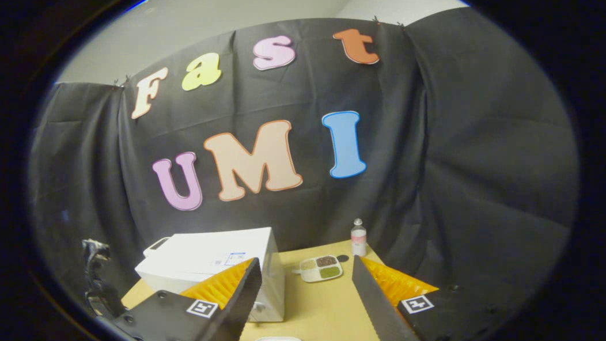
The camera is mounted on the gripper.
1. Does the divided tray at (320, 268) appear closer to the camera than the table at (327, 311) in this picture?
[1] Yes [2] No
2
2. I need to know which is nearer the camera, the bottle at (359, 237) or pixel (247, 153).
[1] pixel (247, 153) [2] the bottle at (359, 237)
2
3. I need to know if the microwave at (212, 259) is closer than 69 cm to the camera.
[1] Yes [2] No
1
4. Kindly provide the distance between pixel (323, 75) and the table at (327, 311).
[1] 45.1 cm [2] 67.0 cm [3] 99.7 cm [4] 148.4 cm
3
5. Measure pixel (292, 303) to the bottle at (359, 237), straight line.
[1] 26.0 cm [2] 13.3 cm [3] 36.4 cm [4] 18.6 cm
3
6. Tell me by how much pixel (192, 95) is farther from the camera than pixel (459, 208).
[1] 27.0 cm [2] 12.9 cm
2
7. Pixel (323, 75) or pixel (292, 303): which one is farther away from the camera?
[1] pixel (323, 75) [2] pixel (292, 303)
1
